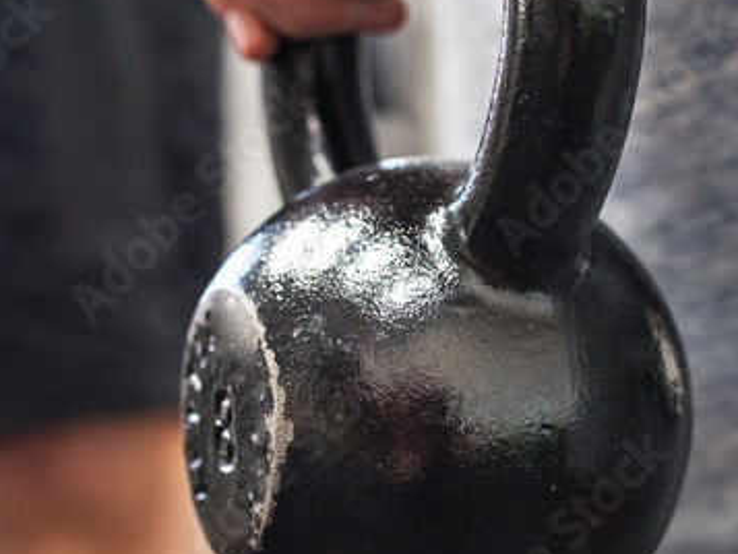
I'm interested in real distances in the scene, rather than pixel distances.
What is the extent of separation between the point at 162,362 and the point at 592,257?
577mm

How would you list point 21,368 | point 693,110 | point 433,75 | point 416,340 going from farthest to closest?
1. point 433,75
2. point 21,368
3. point 693,110
4. point 416,340

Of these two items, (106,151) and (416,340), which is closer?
(416,340)

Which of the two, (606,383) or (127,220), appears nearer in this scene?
(606,383)

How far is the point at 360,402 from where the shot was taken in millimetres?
424

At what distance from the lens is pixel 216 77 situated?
1068mm

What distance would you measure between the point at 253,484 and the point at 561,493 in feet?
0.29

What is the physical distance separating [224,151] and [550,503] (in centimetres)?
72

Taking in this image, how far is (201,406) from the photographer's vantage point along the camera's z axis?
480 mm

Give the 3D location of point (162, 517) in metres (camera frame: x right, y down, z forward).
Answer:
(-0.13, 0.16, 1.02)

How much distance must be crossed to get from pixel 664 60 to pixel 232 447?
27 cm

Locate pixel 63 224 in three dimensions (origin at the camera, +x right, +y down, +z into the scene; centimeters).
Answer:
(-19, -3, 98)

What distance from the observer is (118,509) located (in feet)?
3.28

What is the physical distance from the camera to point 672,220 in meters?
0.64

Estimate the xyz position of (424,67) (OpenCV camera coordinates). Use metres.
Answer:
(0.11, -0.41, 2.99)

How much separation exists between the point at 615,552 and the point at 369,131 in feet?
0.69

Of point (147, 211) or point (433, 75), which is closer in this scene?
point (147, 211)

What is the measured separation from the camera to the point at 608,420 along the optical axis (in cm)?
43

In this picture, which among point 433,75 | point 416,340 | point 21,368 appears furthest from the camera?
point 433,75

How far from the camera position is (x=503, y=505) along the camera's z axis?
1.38 feet

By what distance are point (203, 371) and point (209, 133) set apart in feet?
1.94

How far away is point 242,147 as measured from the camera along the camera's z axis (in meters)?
2.97

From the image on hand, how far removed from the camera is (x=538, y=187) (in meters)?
0.42
